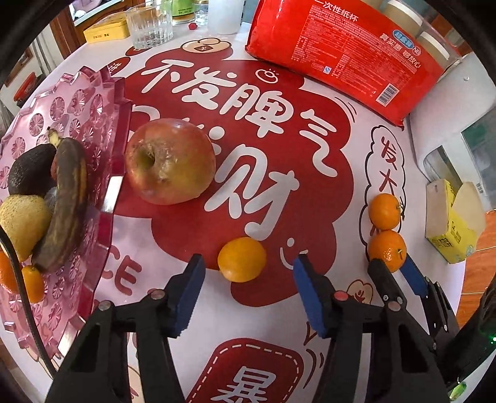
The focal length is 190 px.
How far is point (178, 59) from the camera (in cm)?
19.9
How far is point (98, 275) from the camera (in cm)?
7.0
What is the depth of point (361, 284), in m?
0.161
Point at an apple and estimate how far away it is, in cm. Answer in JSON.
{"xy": [170, 161], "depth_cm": 10.5}
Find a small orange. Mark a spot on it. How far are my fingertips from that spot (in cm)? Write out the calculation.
Where the fingertips would meet: at (246, 259), depth ≈ 13.1 cm
Small orange: at (241, 259), depth ≈ 12.4 cm
Forward = object depth - fingertip depth = 12.4 - 13.1 = -0.7 cm
Right of the fingertips ≈ -0.3 cm
Down from the fingertips ≈ -0.2 cm
Straight-line distance = √(forward² + right² + down²) = √((-0.7)² + (-0.3)² + (-0.2)²) = 0.8 cm
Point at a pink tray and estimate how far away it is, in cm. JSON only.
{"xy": [105, 102], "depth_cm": 10.7}
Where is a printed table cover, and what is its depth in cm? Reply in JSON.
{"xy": [356, 192], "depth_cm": 18.5}
